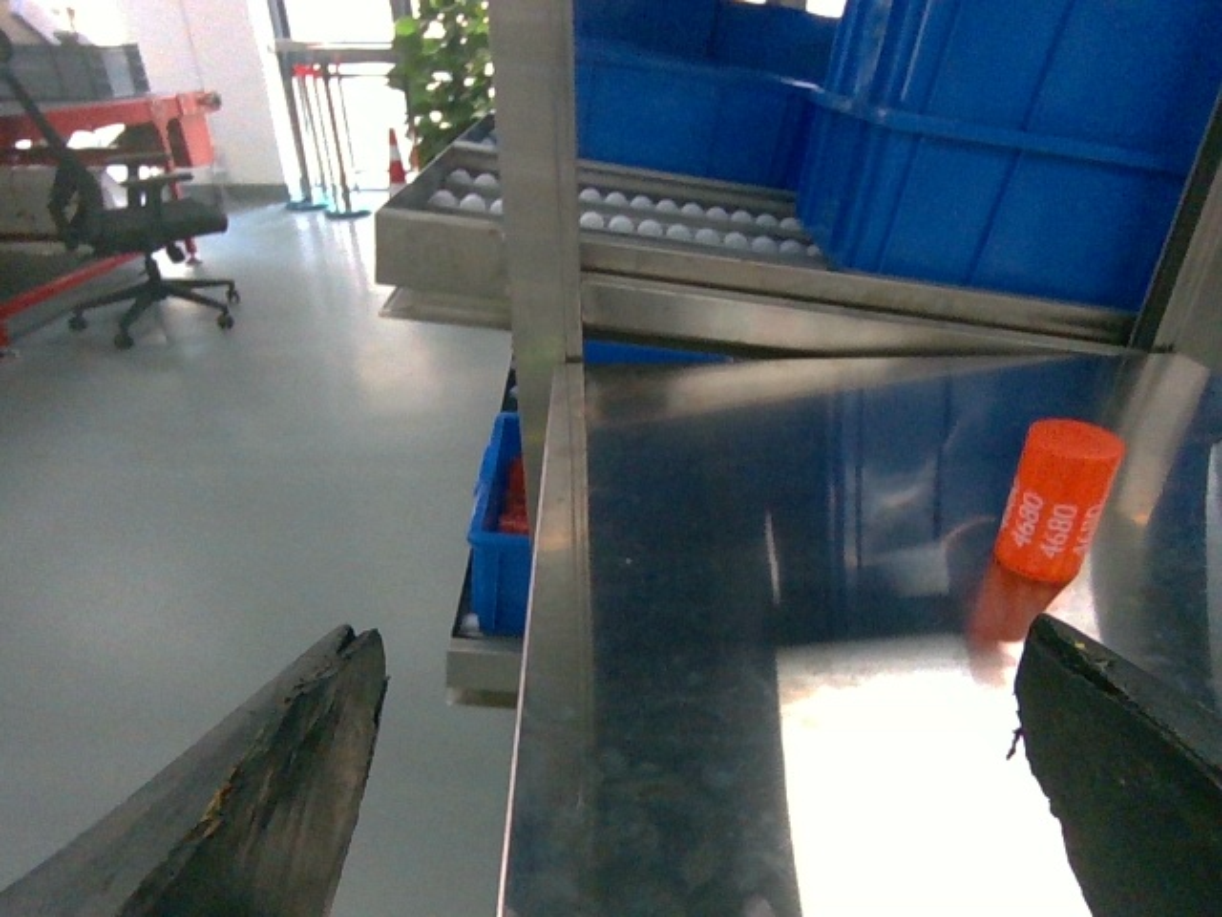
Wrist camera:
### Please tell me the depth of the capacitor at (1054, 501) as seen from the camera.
41.4cm

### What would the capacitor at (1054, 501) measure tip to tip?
9.5cm

